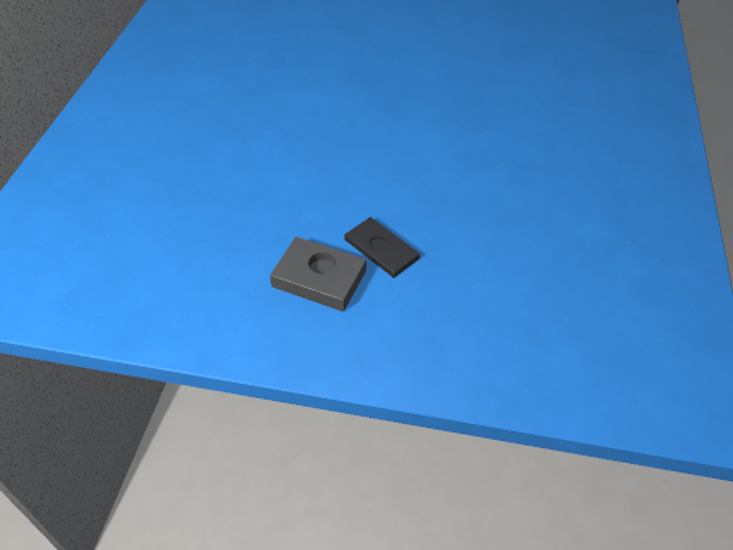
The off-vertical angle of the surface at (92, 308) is 90 degrees.
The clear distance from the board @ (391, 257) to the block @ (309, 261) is 16 millimeters.
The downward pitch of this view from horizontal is 50 degrees.
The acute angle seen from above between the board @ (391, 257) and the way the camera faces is 45 degrees.
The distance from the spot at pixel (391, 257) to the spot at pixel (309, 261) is 101 millimeters.
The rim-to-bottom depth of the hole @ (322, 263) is 13 millimeters.
